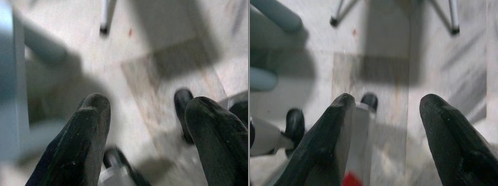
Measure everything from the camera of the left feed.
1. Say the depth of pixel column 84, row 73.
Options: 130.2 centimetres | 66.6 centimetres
66.6 centimetres
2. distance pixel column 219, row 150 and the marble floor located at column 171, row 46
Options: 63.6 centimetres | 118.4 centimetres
63.6 centimetres
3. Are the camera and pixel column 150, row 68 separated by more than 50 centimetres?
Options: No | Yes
Yes
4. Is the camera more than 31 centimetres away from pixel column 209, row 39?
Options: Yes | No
Yes
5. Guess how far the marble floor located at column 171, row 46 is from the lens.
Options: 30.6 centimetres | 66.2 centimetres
66.2 centimetres
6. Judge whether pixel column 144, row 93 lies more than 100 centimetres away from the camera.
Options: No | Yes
No
